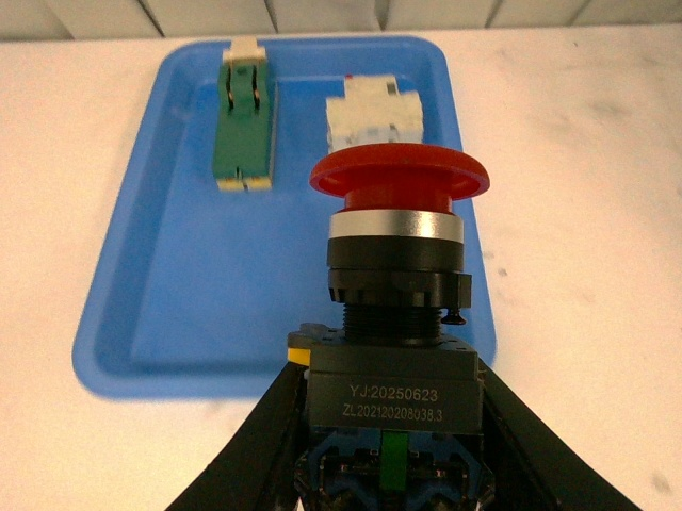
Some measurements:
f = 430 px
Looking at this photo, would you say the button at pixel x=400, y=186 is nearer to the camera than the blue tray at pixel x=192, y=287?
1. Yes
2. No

1. Yes

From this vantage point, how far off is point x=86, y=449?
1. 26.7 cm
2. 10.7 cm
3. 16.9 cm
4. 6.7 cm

1. 26.7 cm

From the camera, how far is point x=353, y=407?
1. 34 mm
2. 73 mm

2. 73 mm

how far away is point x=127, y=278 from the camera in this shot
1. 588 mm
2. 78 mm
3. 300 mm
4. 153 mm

3. 300 mm

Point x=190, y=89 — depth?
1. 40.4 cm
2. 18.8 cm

1. 40.4 cm

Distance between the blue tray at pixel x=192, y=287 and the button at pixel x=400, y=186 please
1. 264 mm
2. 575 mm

1. 264 mm

